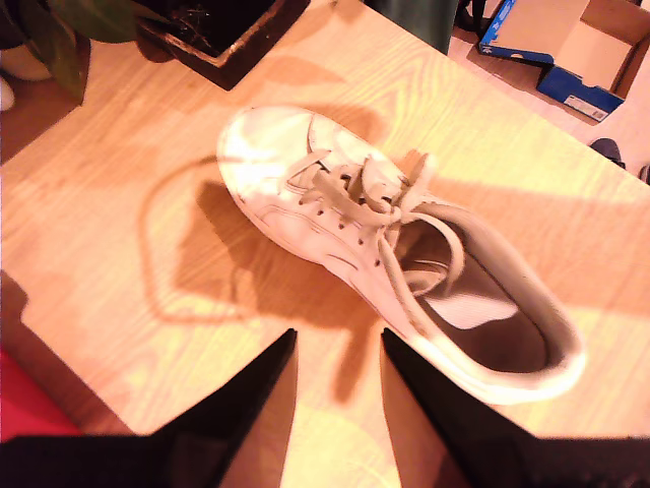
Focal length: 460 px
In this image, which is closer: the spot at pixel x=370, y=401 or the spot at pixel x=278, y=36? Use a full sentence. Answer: For the spot at pixel x=370, y=401 versus the spot at pixel x=278, y=36, closer to the camera is the spot at pixel x=370, y=401.
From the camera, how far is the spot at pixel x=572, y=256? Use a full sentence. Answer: The spot at pixel x=572, y=256 has a depth from the camera of 34.3cm.
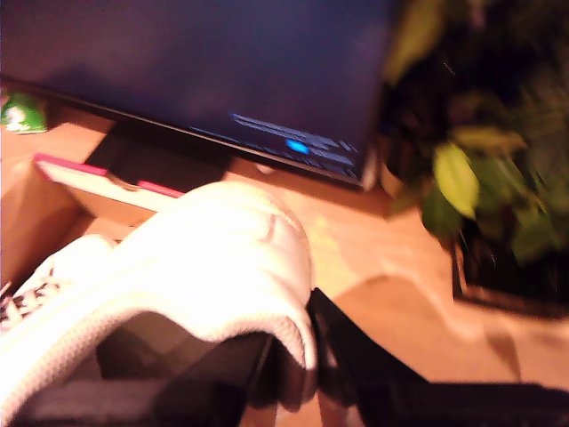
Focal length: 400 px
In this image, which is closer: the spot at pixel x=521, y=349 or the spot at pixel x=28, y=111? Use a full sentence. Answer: For the spot at pixel x=521, y=349 versus the spot at pixel x=28, y=111, closer to the camera is the spot at pixel x=521, y=349.
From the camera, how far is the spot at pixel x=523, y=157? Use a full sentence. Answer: The spot at pixel x=523, y=157 has a depth from the camera of 29.4cm.
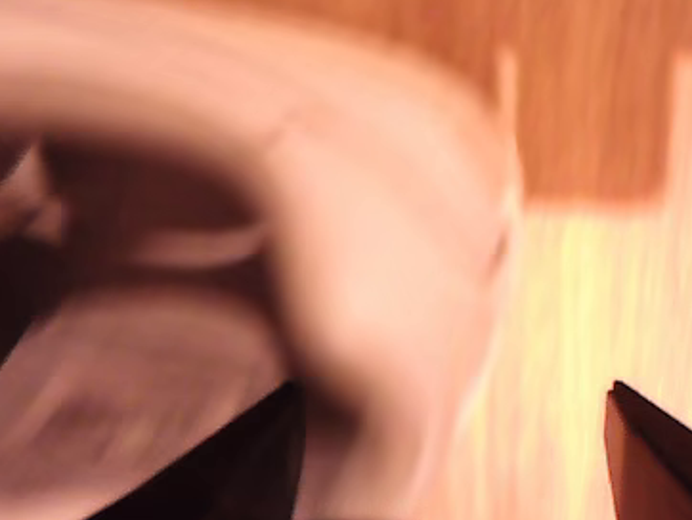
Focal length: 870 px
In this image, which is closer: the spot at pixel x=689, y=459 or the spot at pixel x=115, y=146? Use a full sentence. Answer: For the spot at pixel x=689, y=459 versus the spot at pixel x=115, y=146, closer to the camera is the spot at pixel x=689, y=459.
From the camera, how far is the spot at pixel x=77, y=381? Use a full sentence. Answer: The spot at pixel x=77, y=381 has a depth from the camera of 21.6cm.
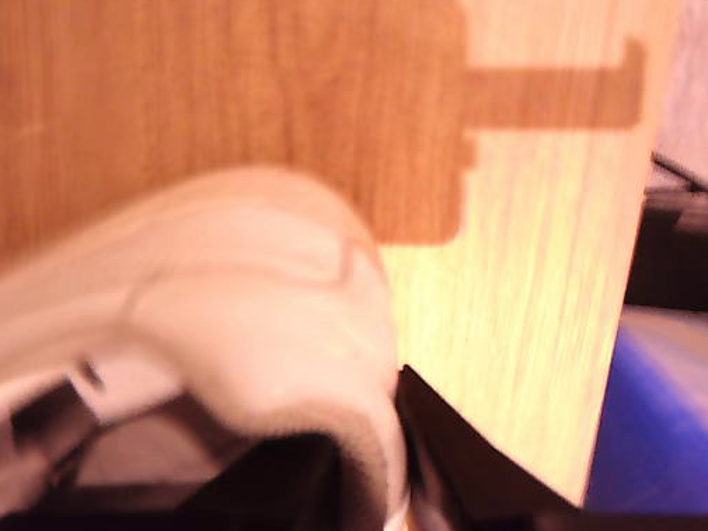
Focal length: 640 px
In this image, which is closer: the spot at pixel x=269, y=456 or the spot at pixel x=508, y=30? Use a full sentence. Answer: For the spot at pixel x=269, y=456 versus the spot at pixel x=508, y=30, closer to the camera is the spot at pixel x=269, y=456.
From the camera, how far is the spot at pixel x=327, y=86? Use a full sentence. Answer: The spot at pixel x=327, y=86 has a depth from the camera of 17.6cm.
